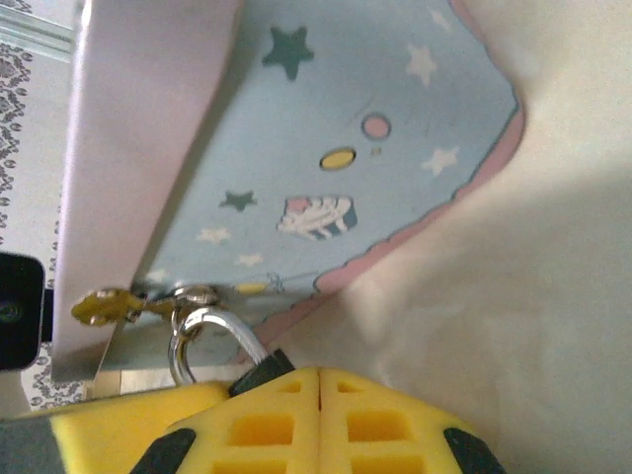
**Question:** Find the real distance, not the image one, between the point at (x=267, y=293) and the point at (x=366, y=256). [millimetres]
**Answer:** 33 mm

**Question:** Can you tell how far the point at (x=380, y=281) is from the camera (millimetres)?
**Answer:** 107 mm

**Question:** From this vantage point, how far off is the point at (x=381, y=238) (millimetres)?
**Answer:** 98 mm

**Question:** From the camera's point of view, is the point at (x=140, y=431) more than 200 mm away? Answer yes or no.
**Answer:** No

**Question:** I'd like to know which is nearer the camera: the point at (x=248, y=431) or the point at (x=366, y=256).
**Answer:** The point at (x=248, y=431)

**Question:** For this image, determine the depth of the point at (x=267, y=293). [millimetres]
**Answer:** 117 mm

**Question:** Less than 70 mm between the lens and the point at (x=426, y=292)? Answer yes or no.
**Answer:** No

